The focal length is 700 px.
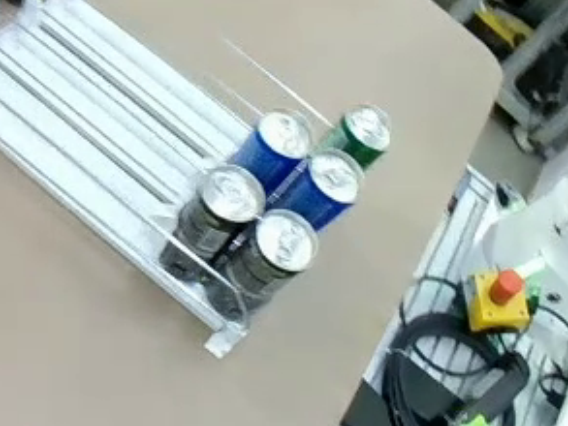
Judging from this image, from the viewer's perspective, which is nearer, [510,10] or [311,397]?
[311,397]

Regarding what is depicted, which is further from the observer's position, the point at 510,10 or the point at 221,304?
the point at 510,10

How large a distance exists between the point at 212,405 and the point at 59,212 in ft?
0.710

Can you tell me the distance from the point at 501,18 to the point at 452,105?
179.1 centimetres

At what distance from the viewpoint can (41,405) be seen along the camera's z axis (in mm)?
510

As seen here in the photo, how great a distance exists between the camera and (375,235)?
0.759 meters

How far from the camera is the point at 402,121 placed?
0.879 m

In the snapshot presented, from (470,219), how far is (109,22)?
630mm

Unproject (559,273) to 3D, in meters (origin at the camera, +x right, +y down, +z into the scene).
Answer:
(0.400, 0.084, 0.964)

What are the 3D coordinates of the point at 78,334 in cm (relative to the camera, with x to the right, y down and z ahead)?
(-16.8, 9.9, 55.4)

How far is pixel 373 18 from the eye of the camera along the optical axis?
96.9cm

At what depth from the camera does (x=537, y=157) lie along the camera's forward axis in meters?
2.635

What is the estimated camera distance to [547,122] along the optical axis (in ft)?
8.243

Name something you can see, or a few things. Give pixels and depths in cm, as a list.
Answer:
- red stop button (499, 291): 89.8 cm
- rack (109, 95): 68.1 cm

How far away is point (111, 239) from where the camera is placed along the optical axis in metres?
0.604

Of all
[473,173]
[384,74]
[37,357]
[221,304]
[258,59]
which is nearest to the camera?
[37,357]

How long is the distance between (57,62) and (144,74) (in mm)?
92

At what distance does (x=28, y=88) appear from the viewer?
0.640 m
